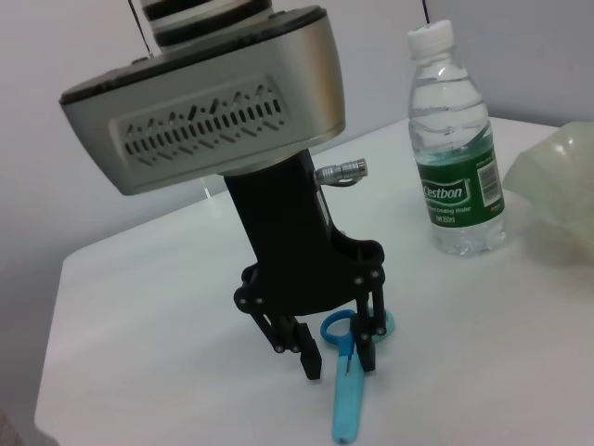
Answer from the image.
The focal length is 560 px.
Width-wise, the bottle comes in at six centimetres.
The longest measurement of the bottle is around eighteen centimetres.
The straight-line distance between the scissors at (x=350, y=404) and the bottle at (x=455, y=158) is nineteen centimetres.
